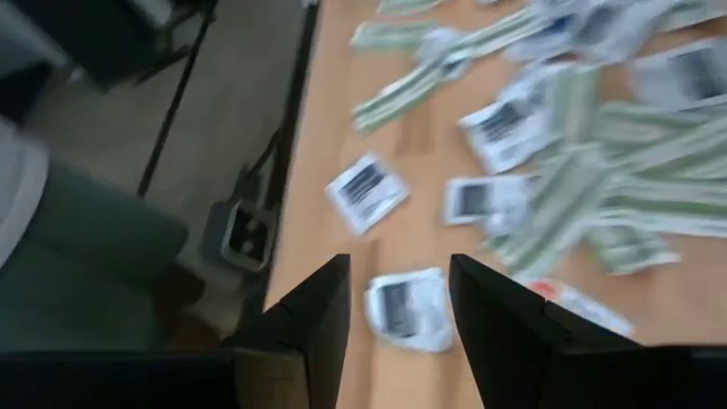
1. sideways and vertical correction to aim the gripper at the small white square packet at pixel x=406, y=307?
right: 1 cm and down: 9 cm
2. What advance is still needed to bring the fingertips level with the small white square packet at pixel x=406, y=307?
11 cm
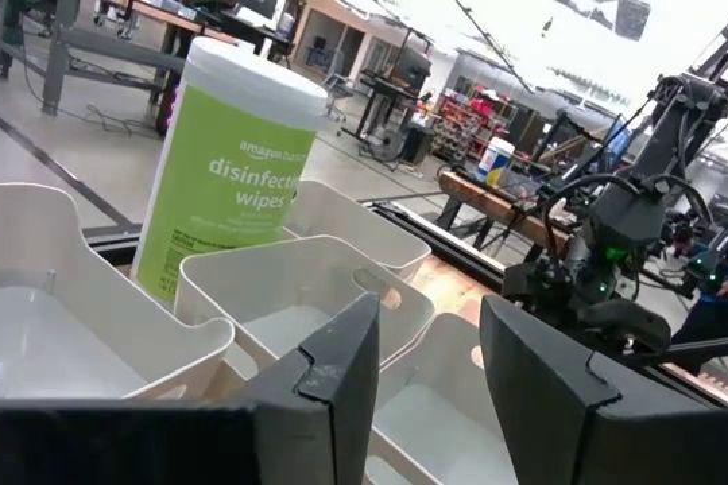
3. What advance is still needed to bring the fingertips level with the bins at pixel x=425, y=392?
24 cm
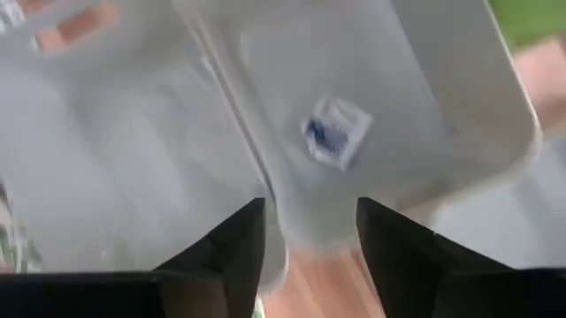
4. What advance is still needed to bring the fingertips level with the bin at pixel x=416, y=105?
12 cm
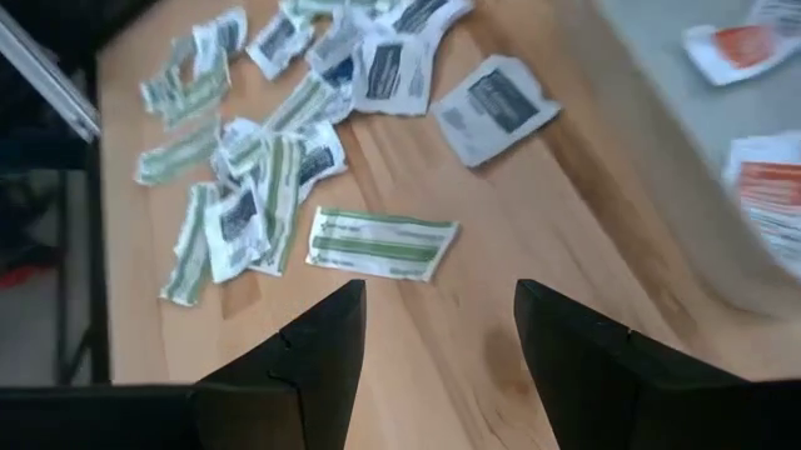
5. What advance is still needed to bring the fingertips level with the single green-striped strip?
10 cm
